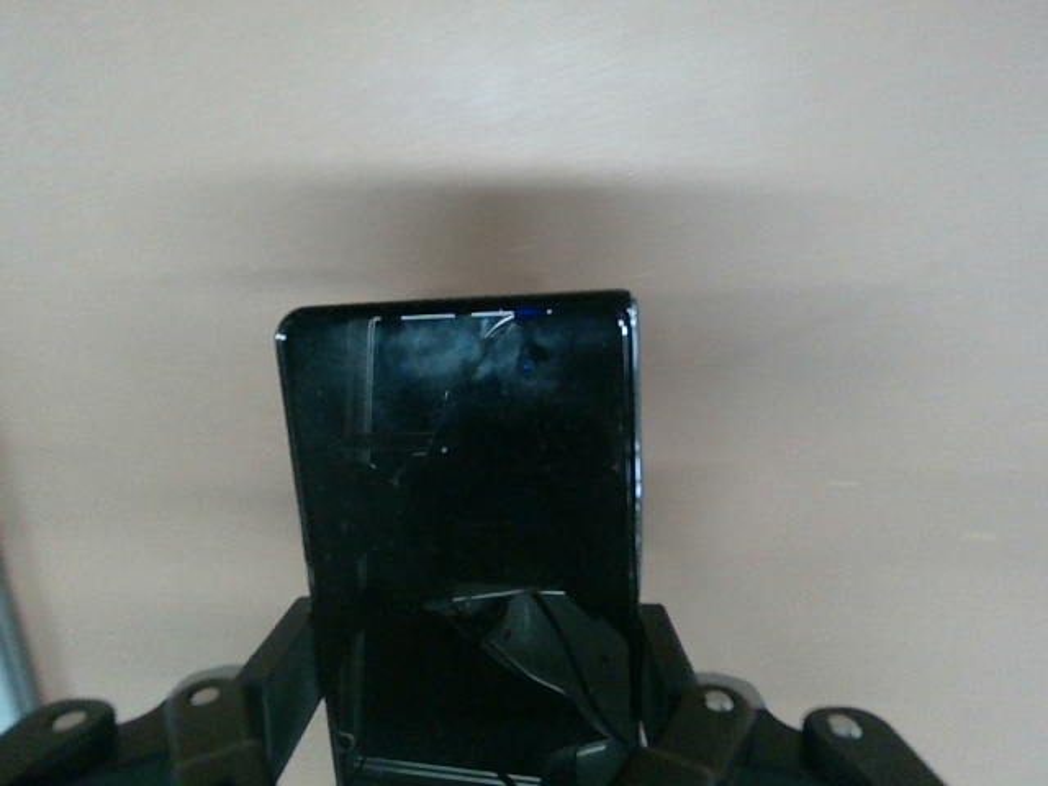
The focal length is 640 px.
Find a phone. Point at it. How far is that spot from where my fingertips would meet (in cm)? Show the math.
Where the fingertips would meet: pixel (486, 626), depth ≈ 16.4 cm
Phone: pixel (464, 434), depth ≈ 12.6 cm
Forward = object depth - fingertip depth = 12.6 - 16.4 = -3.8 cm
Right of the fingertips ≈ -0.2 cm
Down from the fingertips ≈ -5.2 cm
Total distance = √(forward² + right² + down²) = √((-3.8)² + (-0.2)² + (-5.2)²) = 6.4 cm
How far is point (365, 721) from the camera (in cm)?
14.2
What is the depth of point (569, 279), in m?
0.193
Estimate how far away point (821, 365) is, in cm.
20.0
